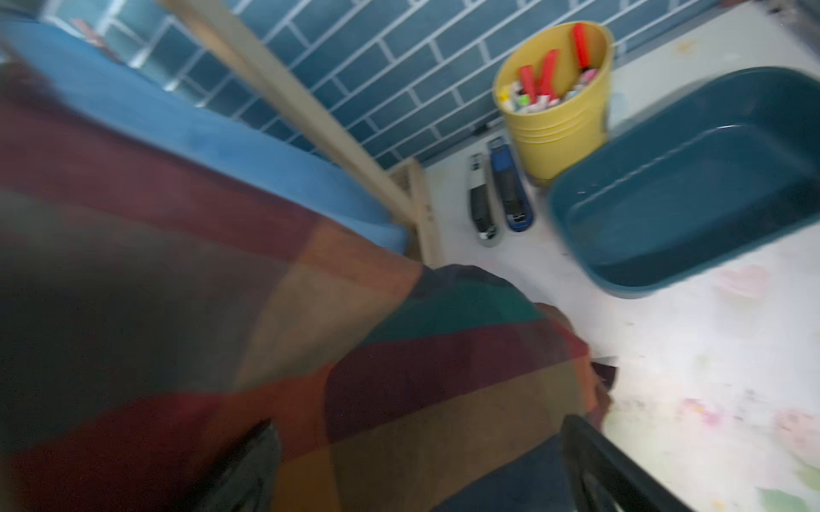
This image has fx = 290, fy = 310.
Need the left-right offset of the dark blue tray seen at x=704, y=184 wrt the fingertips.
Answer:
Right: 332 millimeters
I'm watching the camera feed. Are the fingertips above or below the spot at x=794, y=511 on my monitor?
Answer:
Above
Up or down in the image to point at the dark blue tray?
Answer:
Up
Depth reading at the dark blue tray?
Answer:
331 millimeters
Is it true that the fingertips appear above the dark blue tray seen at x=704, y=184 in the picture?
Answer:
No
